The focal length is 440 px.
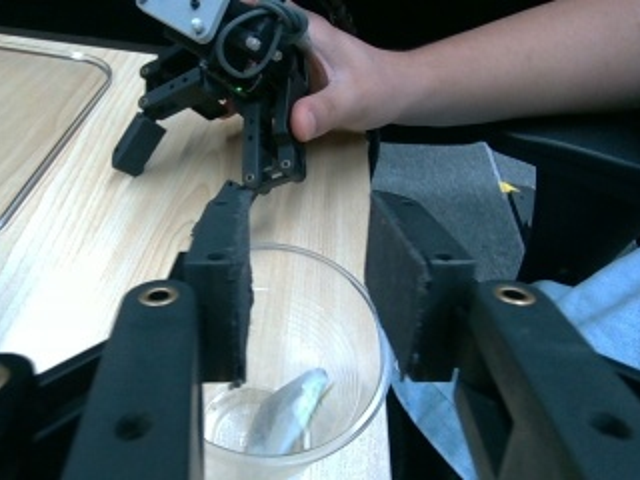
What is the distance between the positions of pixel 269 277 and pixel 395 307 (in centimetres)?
16.7

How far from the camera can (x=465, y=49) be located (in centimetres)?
33.6

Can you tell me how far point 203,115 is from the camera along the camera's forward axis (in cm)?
31.8

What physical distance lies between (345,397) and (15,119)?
0.319 meters

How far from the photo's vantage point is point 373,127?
1.041ft

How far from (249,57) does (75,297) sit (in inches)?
6.21

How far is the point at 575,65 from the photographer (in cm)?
35.0

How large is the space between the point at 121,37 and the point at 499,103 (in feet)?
1.228

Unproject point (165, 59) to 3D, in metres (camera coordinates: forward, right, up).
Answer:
(0.277, -0.102, 0.119)

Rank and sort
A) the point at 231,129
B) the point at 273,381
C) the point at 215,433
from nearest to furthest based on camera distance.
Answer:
the point at 215,433 → the point at 273,381 → the point at 231,129

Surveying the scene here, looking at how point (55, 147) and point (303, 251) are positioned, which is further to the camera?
point (55, 147)

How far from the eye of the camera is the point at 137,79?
0.383m

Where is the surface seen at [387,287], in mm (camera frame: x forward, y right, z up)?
(100, 15, -11)

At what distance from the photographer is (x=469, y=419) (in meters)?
0.078

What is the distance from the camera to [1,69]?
35.9 cm

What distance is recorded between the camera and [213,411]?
194 mm

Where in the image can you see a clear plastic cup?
(321,321)

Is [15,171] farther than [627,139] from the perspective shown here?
No
